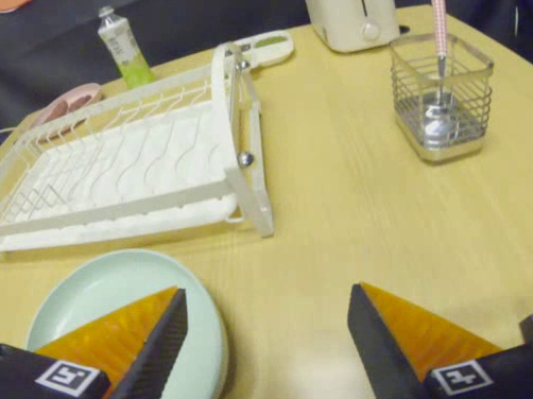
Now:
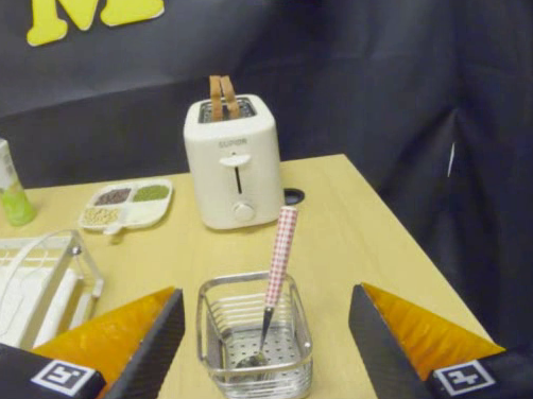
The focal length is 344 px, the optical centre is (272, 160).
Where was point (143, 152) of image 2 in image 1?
[244, 21]
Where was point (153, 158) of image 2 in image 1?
[255, 24]
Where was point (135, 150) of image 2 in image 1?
[235, 21]
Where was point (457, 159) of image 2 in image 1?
[521, 21]
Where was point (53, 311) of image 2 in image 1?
[221, 130]
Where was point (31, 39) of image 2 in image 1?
out of view
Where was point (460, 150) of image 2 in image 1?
[523, 12]
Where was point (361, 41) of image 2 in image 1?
out of view
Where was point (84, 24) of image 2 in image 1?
out of view
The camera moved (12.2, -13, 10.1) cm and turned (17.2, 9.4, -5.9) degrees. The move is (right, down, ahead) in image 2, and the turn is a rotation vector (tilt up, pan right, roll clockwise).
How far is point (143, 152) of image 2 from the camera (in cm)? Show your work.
Same point in image 1: (244, 21)
Lens distortion: too large to triangulate
Depth by eye ~ 75.1 cm
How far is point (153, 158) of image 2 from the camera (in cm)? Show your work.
Same point in image 1: (255, 24)
Lens distortion: too large to triangulate
Depth by eye ~ 76.0 cm
